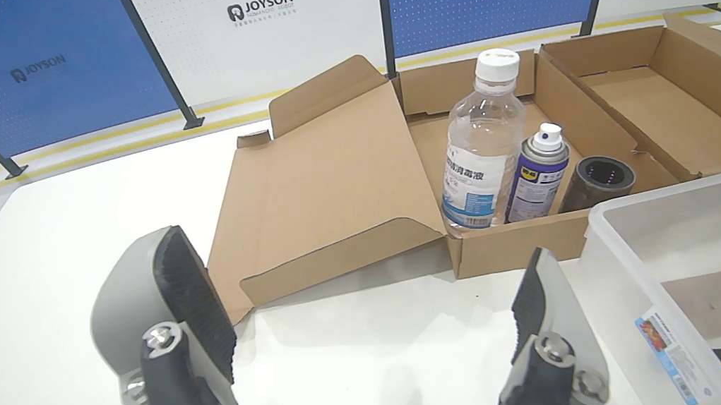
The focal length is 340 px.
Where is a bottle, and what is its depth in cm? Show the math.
Pixel: (489, 119)
Edge pixels: (448, 138), (519, 145)
Apparent span = sqrt((519 - 448)**2 + (145 - 138)**2) = 71 px
Real span ~ 5.8 cm
Depth = focal length * real span / apparent span = 340 * 5.8 / 71 = 27.8 cm
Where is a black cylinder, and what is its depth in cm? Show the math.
Pixel: (598, 178)
Edge pixels: (567, 189), (630, 168)
Apparent span = sqrt((630 - 567)**2 + (189 - 168)**2) = 66 px
Real span ~ 5.8 cm
Depth = focal length * real span / apparent span = 340 * 5.8 / 66 = 29.9 cm
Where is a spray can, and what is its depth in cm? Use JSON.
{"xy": [545, 153], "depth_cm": 29.4}
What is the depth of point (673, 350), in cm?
19.6
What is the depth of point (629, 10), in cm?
227.9
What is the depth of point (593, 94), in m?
0.397
